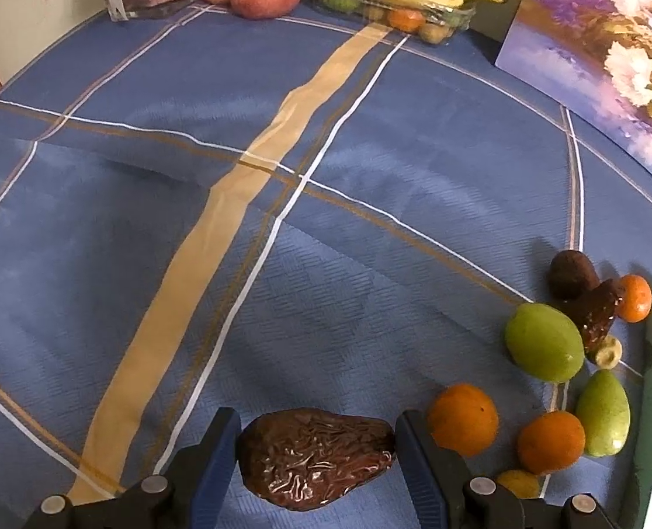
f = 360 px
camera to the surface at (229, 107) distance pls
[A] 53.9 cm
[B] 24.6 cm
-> B
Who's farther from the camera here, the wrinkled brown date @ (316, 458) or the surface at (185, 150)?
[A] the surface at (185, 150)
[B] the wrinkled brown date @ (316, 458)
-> A
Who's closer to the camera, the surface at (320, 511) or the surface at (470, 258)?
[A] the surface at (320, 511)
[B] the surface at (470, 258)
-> A
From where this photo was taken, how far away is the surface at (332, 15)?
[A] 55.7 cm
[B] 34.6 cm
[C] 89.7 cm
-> B
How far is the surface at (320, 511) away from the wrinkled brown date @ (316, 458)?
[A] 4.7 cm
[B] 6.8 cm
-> B
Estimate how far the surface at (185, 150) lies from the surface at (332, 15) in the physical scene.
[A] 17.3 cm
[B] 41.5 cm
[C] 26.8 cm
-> C
